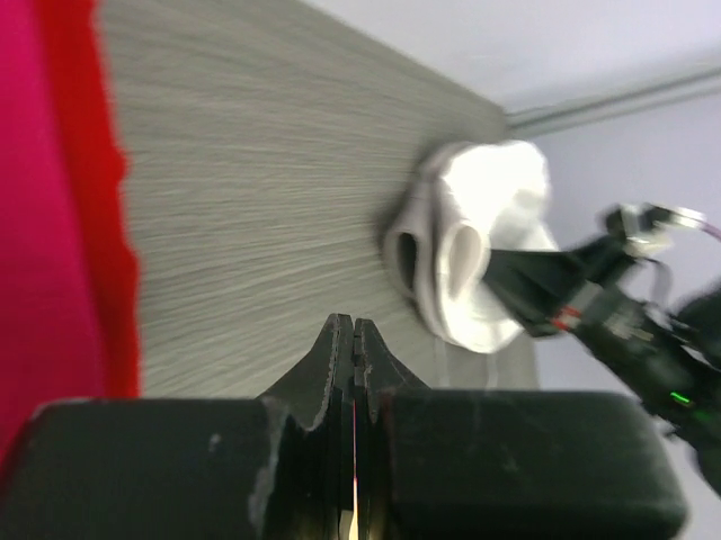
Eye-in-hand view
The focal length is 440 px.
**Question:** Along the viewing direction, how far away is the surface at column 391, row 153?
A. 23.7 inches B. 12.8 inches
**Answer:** B. 12.8 inches

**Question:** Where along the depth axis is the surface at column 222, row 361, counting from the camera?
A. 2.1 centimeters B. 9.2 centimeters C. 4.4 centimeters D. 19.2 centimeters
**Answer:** D. 19.2 centimeters

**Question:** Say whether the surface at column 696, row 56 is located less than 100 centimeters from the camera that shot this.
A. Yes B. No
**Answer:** A. Yes

